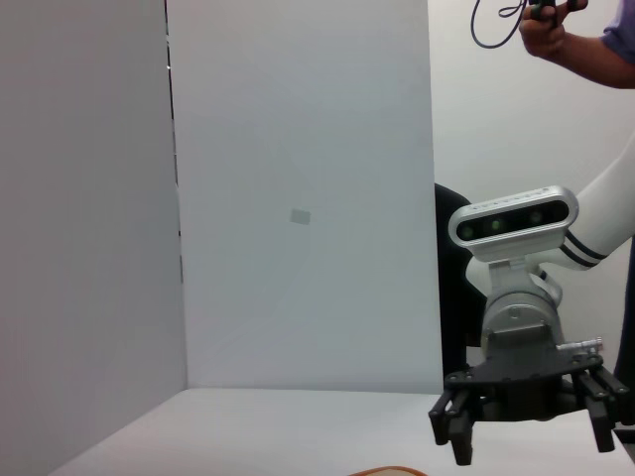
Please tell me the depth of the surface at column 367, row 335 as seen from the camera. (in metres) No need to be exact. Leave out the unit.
0.94
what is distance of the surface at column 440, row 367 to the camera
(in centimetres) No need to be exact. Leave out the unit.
91
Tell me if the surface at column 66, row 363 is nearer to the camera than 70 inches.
Yes.
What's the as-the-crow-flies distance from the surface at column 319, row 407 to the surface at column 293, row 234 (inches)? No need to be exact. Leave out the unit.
11
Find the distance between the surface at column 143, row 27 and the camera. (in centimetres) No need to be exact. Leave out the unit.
91
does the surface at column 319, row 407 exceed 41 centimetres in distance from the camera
Yes.
